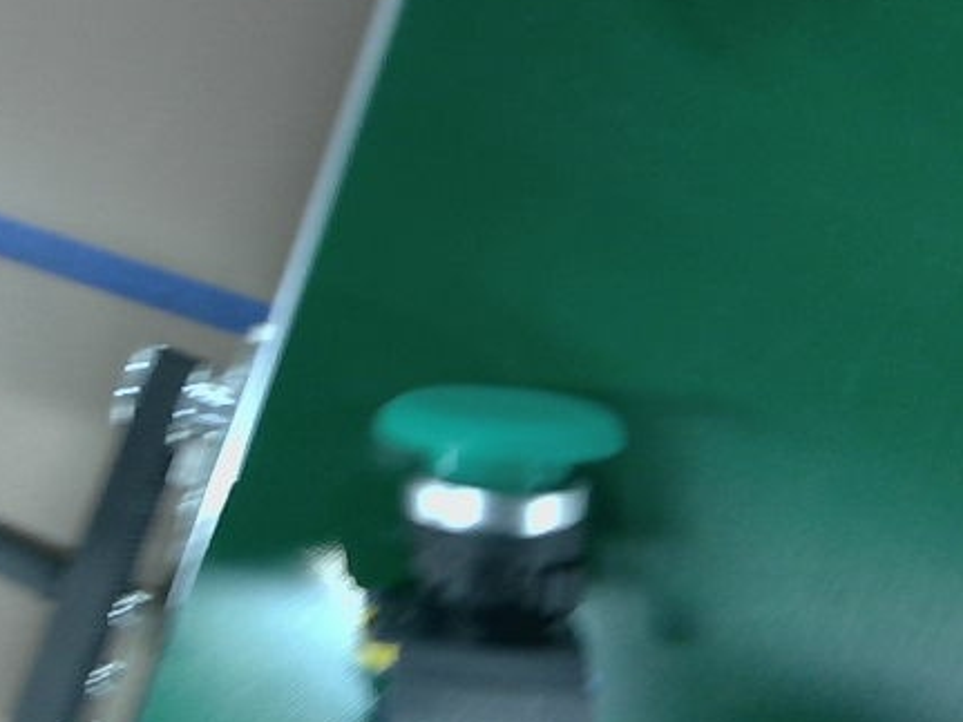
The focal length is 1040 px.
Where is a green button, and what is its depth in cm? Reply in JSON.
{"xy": [479, 434], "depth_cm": 17.3}
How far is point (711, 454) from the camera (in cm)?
18.4
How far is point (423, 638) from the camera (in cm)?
17.1
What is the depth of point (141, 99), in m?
0.25
